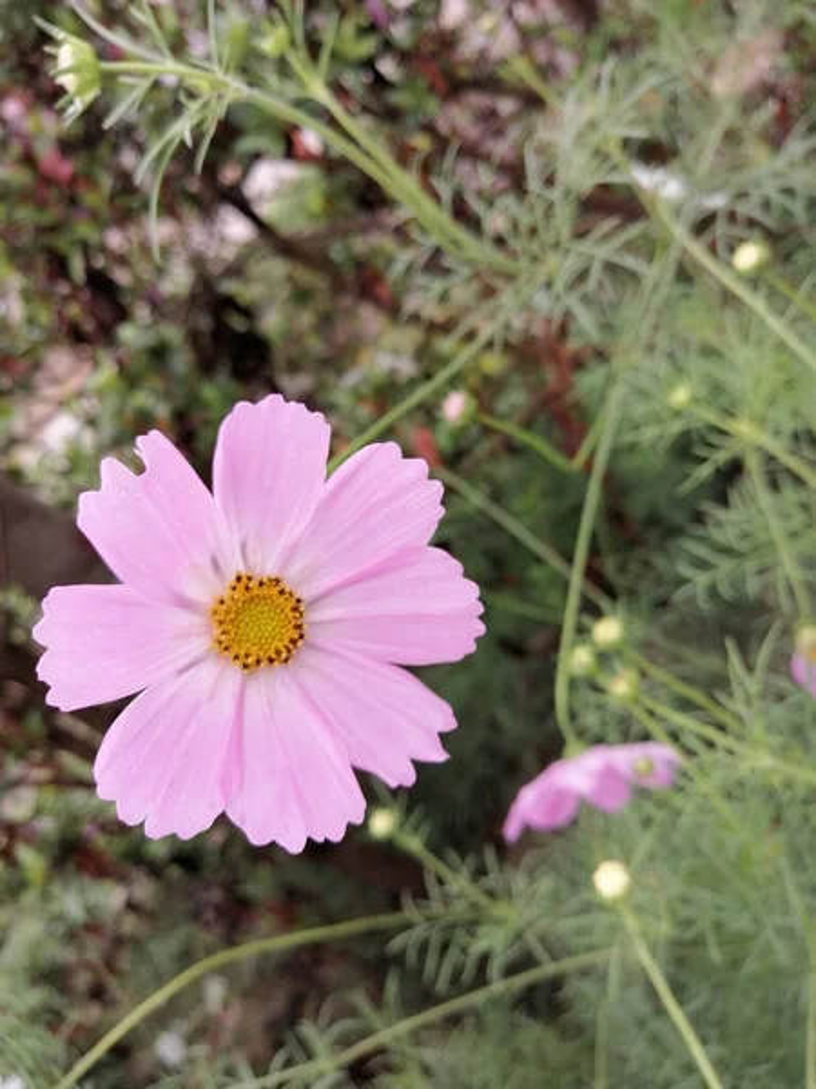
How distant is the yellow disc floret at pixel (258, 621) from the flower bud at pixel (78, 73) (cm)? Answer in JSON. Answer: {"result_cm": 9.4}
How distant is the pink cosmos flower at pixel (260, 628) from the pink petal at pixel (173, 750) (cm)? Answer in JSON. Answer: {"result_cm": 2.6}
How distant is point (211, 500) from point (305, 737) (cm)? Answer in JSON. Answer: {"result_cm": 4.3}
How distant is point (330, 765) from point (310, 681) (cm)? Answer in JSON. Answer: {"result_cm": 1.6}
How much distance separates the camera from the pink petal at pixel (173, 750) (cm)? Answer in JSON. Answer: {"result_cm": 24.9}
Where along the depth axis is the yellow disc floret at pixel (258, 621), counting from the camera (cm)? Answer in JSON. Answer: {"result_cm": 26.3}
